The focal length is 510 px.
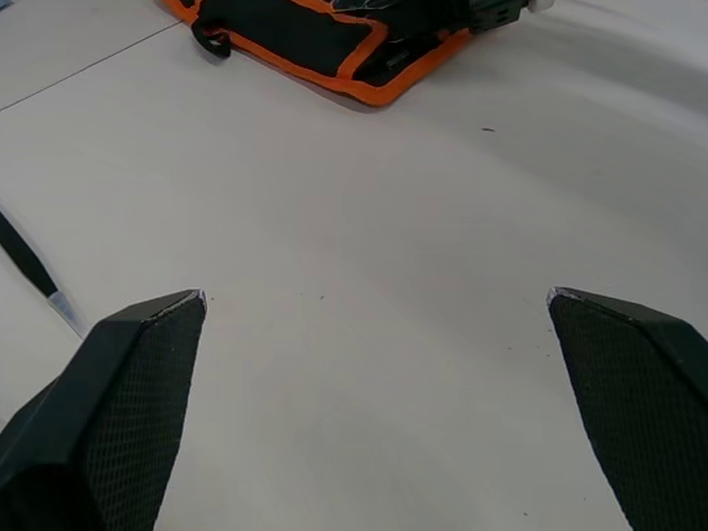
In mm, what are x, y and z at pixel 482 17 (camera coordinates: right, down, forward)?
(78, -151, 310)

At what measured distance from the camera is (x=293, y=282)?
0.224 metres

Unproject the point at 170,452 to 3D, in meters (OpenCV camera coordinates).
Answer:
(-0.031, 0.031, 0.084)

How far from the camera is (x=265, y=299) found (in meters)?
0.218

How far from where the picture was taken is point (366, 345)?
0.207 metres

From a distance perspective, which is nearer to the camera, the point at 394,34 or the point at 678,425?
the point at 678,425

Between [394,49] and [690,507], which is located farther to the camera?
[394,49]

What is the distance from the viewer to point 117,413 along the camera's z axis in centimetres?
6.3

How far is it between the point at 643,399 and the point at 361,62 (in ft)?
0.911

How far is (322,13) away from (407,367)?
0.828 ft

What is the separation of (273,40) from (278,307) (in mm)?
202

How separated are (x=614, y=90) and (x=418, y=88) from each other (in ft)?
0.430

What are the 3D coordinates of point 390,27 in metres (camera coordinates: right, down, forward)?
(0.023, -0.149, 0.317)

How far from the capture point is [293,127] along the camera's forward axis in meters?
0.300

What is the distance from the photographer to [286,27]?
334 millimetres

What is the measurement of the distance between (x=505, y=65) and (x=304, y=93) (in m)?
0.142

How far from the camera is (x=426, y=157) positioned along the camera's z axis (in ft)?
0.937

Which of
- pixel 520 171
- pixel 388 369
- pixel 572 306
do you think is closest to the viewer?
pixel 572 306

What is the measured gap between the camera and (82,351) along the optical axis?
0.067 meters

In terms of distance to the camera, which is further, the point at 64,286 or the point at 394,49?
the point at 394,49

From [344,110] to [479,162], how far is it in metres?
0.088

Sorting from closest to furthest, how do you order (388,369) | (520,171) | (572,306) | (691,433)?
(691,433) < (572,306) < (388,369) < (520,171)

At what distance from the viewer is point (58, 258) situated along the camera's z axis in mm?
231
